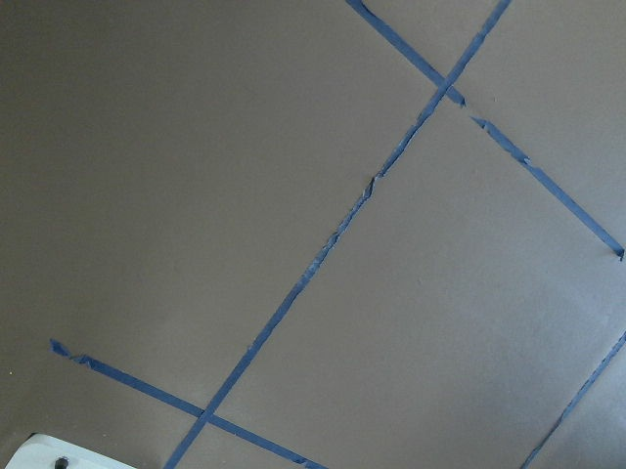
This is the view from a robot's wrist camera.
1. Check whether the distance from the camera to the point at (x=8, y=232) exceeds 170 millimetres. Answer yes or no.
yes
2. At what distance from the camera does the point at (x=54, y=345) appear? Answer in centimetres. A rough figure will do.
~40 centimetres
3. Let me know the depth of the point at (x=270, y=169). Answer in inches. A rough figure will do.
~16 inches
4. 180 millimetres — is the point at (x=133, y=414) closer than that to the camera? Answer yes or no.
no
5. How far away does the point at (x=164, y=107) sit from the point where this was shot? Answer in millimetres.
~373 millimetres
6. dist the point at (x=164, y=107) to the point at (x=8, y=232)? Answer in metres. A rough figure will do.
~0.16 metres
